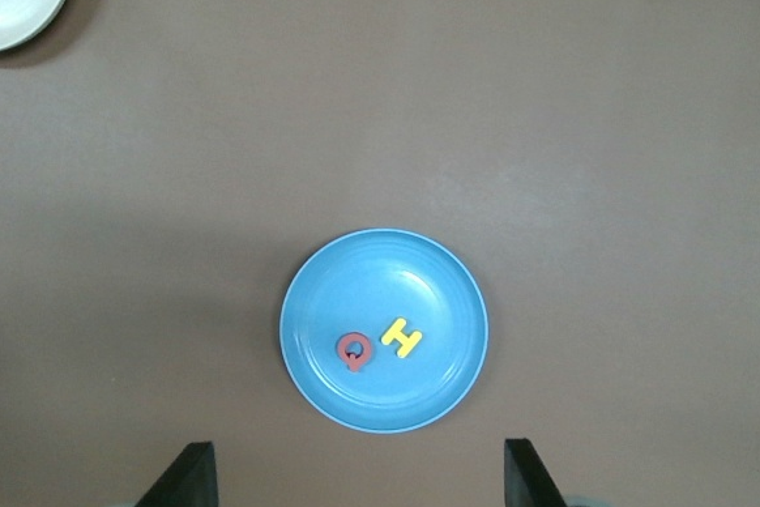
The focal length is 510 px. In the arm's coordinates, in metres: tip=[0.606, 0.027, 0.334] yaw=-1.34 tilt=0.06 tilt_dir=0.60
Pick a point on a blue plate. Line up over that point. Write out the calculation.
Blue plate: pixel (384, 315)
Spot straight below the gripper: (387, 304)
Offset right in the image ≈ -0.003 m
Offset up in the image ≈ -0.010 m
Image right, in the arm's axes = (cos(yaw), sin(yaw)) = (cos(-1.34), sin(-1.34)) = (0.229, -0.973)
Image up, in the arm's axes = (-sin(yaw), cos(yaw)) = (0.973, 0.229)
Move = offset right × image right + offset up × image up = -0.003 × (0.229, -0.973) + (-0.010) × (0.973, 0.229) = (-0.010, 0.001) m
New position = tip + move = (0.606, 0.027) + (-0.010, 0.001) = (0.596, 0.028) m
Distance to move = √((-0.010)² + 0.001²) = 0.010 m
Lined up before the move (within 0.02 m)? 0.010 < 0.02, so yes
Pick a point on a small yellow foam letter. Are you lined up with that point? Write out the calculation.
Small yellow foam letter: pixel (408, 341)
Spot straight below the gripper: (387, 304)
Offset right in the image ≈ 0.018 m
Offset up in the image ≈ -0.035 m
Image right, in the arm's axes = (cos(yaw), sin(yaw)) = (cos(-1.34), sin(-1.34)) = (0.229, -0.973)
Image up, in the arm's axes = (-sin(yaw), cos(yaw)) = (0.973, 0.229)
Move = offset right × image right + offset up × image up = 0.018 × (0.229, -0.973) + (-0.035) × (0.973, 0.229) = (-0.030, -0.026) m
New position = tip + move = (0.606, 0.027) + (-0.030, -0.026) = (0.576, 0.001) m
Distance to move = √((-0.030)² + (-0.026)²) = 0.040 m
Lined up (within 0.02 m)? 0.040 ≥ 0.02, so no
